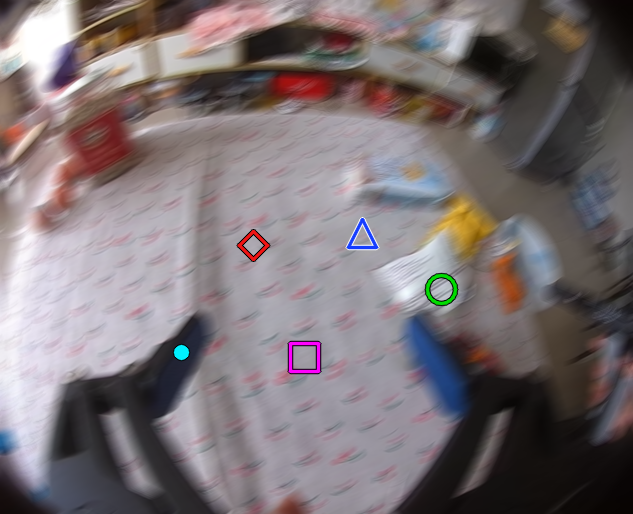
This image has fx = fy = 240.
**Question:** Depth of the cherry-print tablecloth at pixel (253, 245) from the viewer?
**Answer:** 9 in

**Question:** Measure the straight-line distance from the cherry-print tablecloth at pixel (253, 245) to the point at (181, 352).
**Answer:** 6 in

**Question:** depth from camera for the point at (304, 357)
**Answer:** 7 in

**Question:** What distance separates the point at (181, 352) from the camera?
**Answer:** 3 in

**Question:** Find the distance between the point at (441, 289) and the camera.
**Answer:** 8 in

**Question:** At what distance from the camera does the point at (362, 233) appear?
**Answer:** 10 in

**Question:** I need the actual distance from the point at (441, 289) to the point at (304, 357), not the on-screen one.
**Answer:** 5 in

